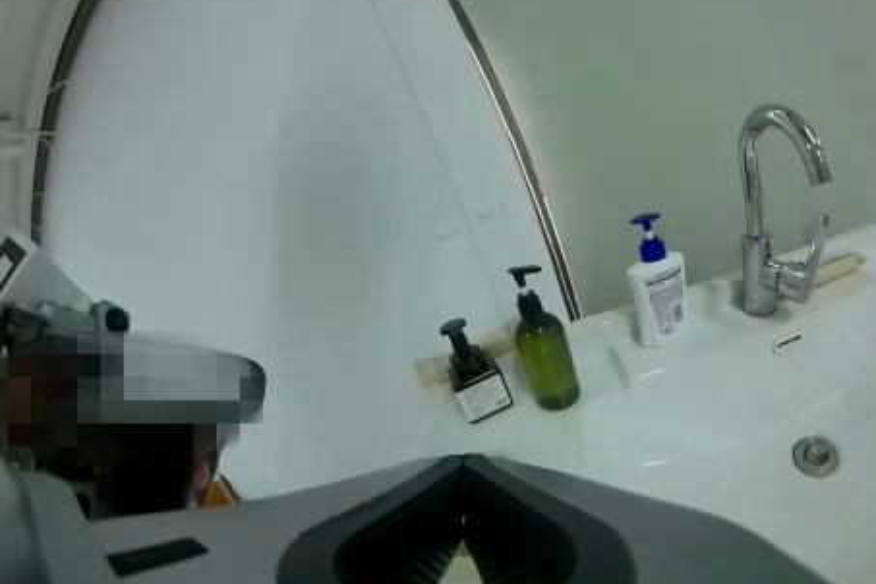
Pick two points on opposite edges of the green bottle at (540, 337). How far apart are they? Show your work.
Physical size ≈ 5.5 cm
Endpoints: (516, 344), (562, 331)
Size in the image = sqrt((562 - 516)^2 + (344 - 331)^2) = 48 px
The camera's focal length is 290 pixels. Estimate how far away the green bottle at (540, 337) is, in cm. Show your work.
Distance = focal length * physical size / size in the image = 290 * 5.5 / 48 = 33.2 cm
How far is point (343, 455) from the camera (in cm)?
63.7
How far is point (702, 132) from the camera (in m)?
0.34
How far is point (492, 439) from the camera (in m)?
0.35
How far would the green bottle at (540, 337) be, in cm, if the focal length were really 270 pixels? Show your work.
Distance = focal length * physical size / size in the image = 270 * 5.5 / 48 = 30.9 cm
